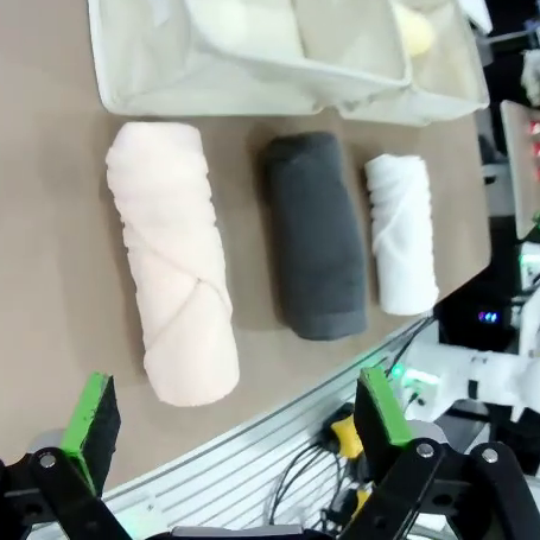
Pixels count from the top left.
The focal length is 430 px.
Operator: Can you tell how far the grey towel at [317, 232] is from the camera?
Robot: 39.6 centimetres, roughly.
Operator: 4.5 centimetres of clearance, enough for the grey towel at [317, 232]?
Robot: no
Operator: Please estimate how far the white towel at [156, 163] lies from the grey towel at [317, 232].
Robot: Straight line: 17.6 centimetres.
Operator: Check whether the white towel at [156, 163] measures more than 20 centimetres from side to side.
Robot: no
